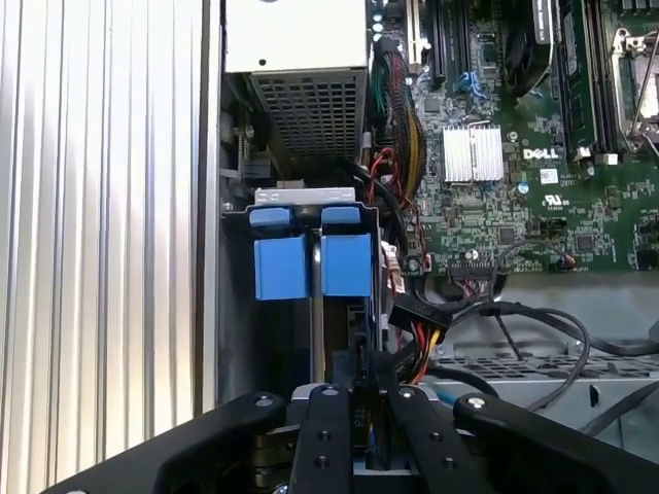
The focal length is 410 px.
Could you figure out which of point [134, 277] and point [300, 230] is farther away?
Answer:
Point [134, 277], I'd say.
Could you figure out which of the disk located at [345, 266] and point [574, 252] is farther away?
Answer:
Point [574, 252], I'd say.
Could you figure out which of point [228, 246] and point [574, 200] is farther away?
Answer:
Point [574, 200], I'd say.
